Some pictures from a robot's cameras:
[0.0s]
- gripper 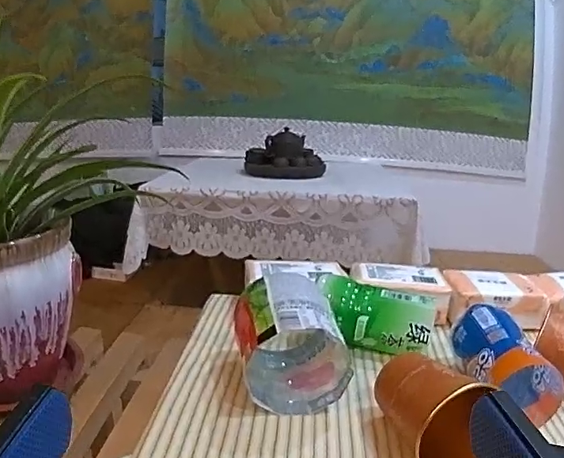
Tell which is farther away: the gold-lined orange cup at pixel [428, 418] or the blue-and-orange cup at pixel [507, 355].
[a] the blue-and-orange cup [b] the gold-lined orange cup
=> a
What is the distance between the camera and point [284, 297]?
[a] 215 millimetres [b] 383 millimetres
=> b
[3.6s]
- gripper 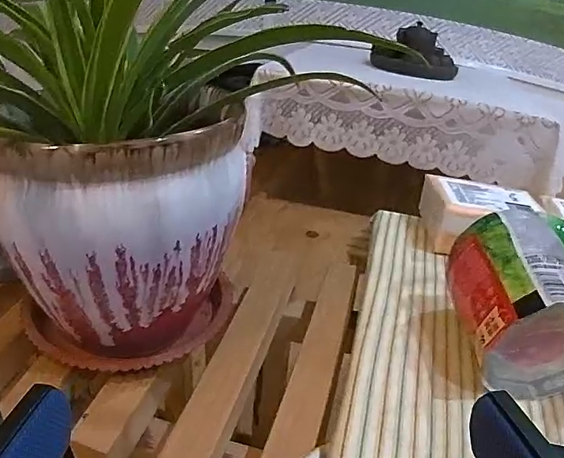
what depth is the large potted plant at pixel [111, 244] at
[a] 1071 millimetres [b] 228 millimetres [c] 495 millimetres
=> b
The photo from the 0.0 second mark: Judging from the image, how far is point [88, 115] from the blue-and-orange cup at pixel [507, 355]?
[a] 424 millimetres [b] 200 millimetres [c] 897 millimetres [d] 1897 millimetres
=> d
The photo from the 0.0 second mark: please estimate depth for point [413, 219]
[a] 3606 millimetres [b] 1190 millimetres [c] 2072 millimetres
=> b
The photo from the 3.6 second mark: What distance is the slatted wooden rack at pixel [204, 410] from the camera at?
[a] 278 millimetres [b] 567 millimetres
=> a
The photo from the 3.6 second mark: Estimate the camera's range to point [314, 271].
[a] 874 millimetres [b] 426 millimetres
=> b
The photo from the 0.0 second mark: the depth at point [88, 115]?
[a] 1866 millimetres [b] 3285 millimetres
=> a
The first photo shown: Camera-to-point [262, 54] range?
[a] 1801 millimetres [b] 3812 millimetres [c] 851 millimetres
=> a
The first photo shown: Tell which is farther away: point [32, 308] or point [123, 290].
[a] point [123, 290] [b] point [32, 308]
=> a
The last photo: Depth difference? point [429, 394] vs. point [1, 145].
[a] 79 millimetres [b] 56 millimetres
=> b
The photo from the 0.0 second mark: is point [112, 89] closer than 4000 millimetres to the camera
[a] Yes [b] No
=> a
